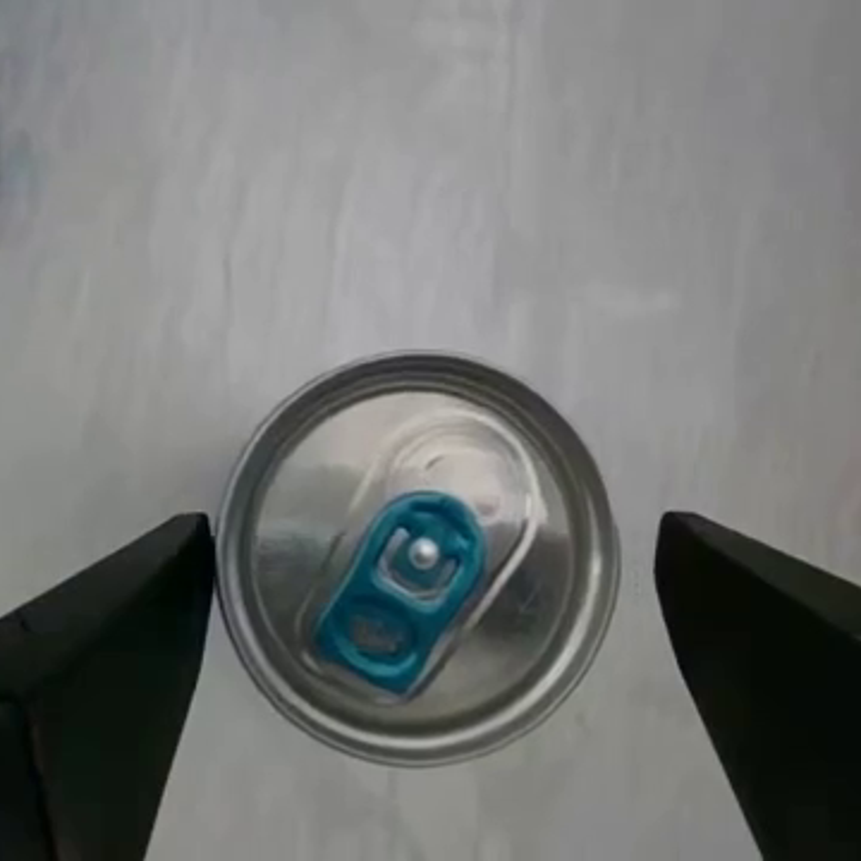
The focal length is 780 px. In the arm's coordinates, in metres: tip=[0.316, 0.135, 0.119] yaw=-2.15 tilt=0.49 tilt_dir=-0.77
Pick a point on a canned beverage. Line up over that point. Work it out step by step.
Canned beverage: pixel (419, 539)
Spot straight below the gripper: (440, 564)
Gap right in the picture ≈ -0.004 m
Gap up in the picture ≈ 0.003 m
Picture right, in the arm's axes = (cos(yaw), sin(yaw)) = (cos(-2.15), sin(-2.15)) = (-0.547, -0.837)
Picture up, in the arm's axes = (-sin(yaw), cos(yaw)) = (0.837, -0.547)
Move = gap right · picture right + gap up · picture up = -0.004 · (-0.547, -0.837) + 0.003 · (0.837, -0.547) = (0.005, 0.002) m
Target = tip + move = (0.316, 0.135) + (0.005, 0.002) = (0.321, 0.137) m
Distance to move = √(0.005² + 0.002²) = 0.005 m
Already lined up (within 0.02 m)? 0.005 < 0.02, so yes
